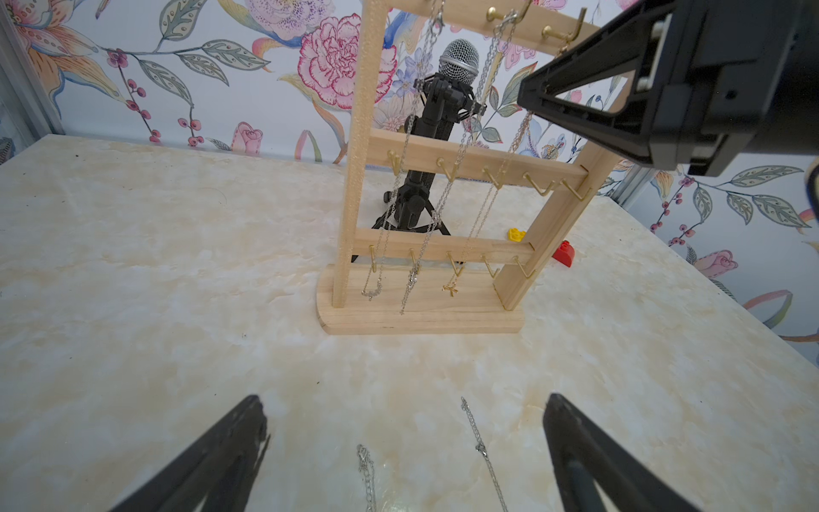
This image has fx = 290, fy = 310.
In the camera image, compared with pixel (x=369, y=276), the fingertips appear lower.
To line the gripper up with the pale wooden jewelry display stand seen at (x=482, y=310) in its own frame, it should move 9 cm right and 13 cm down.
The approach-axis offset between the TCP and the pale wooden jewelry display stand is 21 cm.
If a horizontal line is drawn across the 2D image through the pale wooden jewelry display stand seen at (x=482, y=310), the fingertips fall below it.
